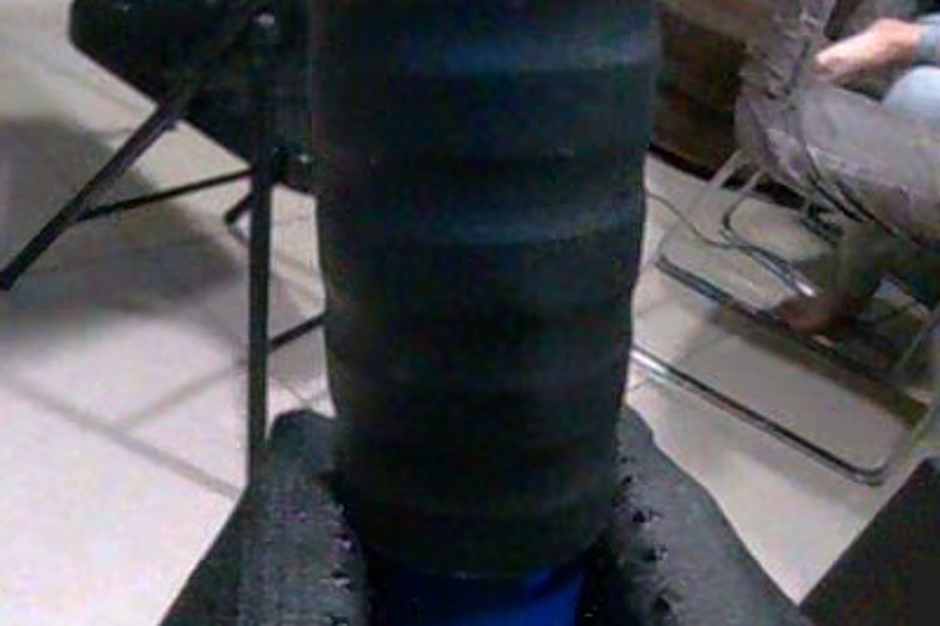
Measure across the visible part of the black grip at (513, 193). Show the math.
True size ~ 2.2 cm
Endpoints: (319, 193), (641, 193)
Size in the image = 641 - 319 = 322 px
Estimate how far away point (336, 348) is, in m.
0.07
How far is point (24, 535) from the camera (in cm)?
84.0
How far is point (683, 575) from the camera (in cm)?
6.9
